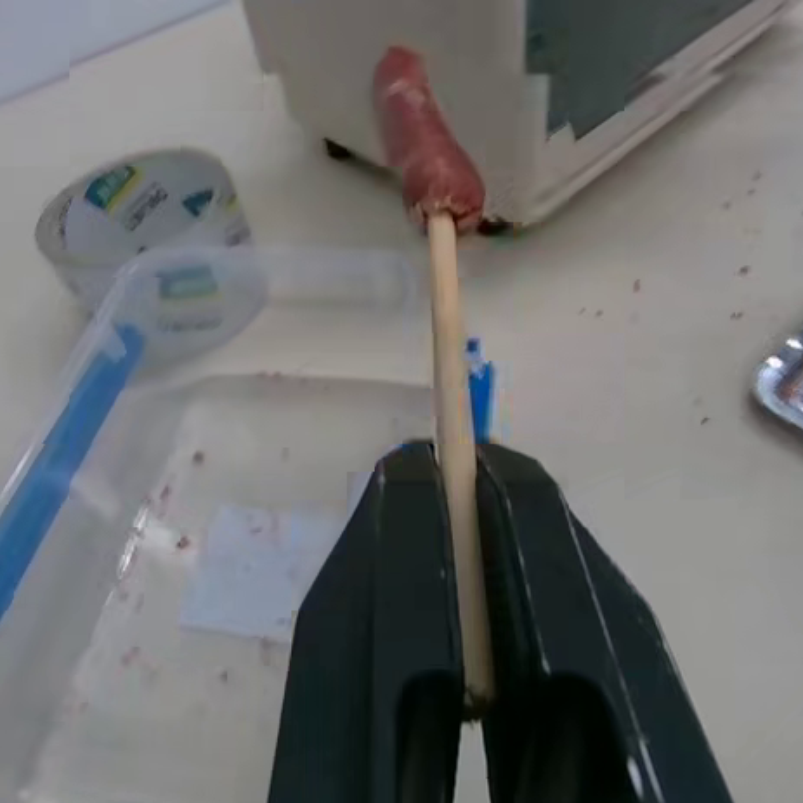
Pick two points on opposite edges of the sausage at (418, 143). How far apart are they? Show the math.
Actual span ≈ 1.4 cm
Opposite edges: (387, 159), (449, 128)
Span in the image = sqrt((449 - 387)^2 + (159 - 128)^2) = 69 px
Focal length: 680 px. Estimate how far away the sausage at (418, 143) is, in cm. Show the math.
Depth = focal length * actual span / span in the image = 680 * 1.4 / 69 = 13.8 cm
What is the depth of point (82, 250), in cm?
32.8
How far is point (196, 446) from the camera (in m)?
0.296
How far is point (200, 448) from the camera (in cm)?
29.5
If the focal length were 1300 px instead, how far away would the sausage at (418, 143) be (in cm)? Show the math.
Depth = focal length * actual span / span in the image = 1300 * 1.4 / 69 = 26.4 cm
